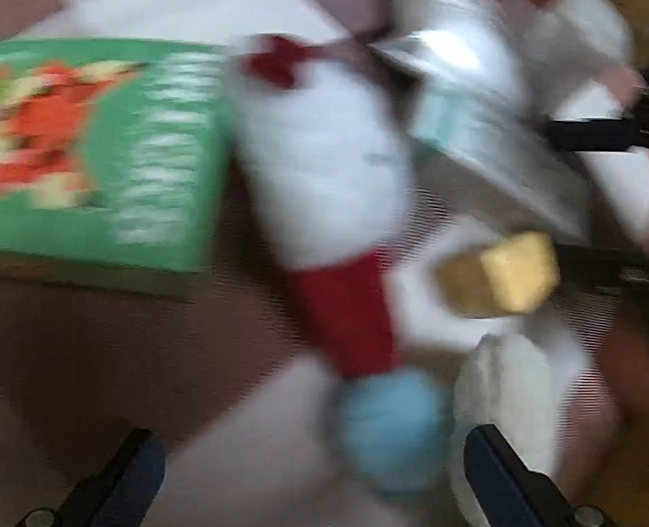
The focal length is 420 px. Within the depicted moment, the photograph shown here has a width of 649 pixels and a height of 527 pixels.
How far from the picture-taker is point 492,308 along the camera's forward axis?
143mm

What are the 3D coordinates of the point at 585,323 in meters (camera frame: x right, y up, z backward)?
(0.141, -0.028, -0.193)

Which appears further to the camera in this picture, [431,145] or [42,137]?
[431,145]

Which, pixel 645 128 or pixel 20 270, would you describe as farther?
pixel 645 128

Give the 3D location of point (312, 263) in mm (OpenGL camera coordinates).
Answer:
(-3, 0, -116)

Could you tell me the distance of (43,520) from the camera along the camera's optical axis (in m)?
0.059

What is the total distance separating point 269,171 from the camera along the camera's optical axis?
109 mm

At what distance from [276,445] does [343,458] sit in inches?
0.98

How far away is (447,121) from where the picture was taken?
0.483ft

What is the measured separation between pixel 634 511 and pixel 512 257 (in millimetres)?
146

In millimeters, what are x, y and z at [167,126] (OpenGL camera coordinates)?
(-44, 40, -109)

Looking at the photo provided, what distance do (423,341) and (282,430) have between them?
6.3 cm

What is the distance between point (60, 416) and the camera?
0.366ft

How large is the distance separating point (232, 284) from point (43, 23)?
6.49 inches

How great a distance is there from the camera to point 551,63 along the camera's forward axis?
171 mm

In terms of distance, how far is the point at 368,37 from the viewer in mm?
192

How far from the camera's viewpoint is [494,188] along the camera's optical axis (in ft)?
0.499

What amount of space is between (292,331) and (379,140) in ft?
0.228

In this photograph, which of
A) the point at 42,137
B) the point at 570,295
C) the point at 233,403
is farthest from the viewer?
the point at 570,295

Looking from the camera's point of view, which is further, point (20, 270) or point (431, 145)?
point (431, 145)

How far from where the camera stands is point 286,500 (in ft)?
0.411

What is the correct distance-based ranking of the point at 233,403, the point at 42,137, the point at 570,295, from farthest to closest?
the point at 570,295
the point at 233,403
the point at 42,137

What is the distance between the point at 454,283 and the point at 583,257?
0.183ft
